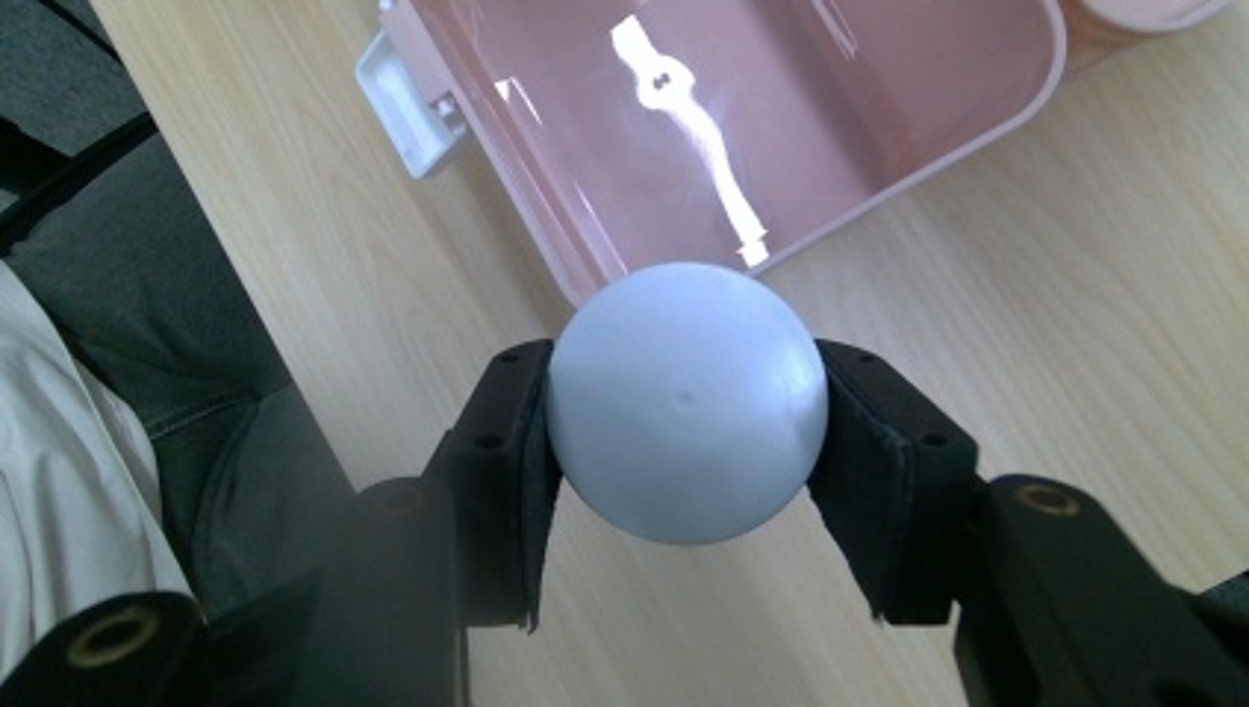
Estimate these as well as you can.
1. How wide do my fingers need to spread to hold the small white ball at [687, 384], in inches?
Around 1.6 inches across.
